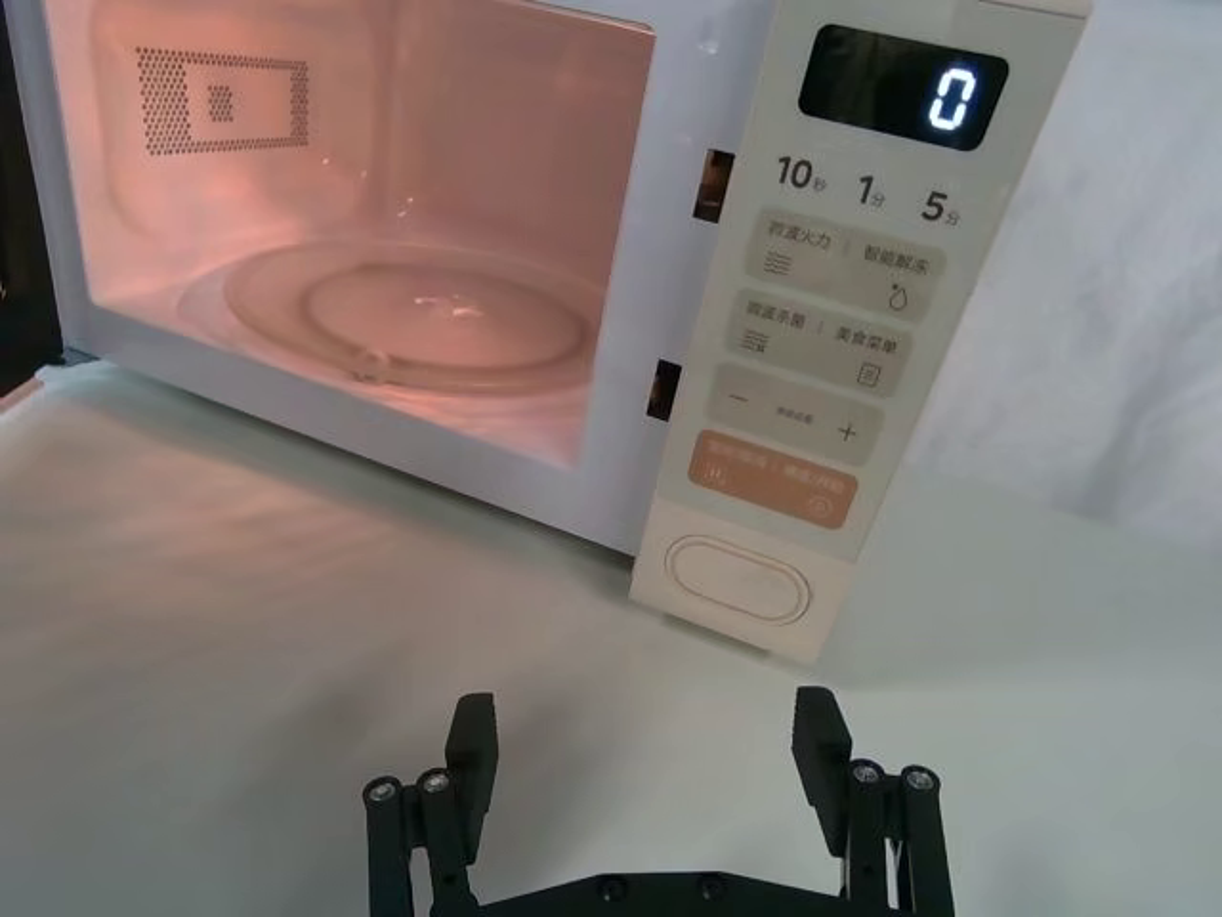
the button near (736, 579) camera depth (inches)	11.6
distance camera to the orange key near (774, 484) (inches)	10.8
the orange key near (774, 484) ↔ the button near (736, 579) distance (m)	0.045
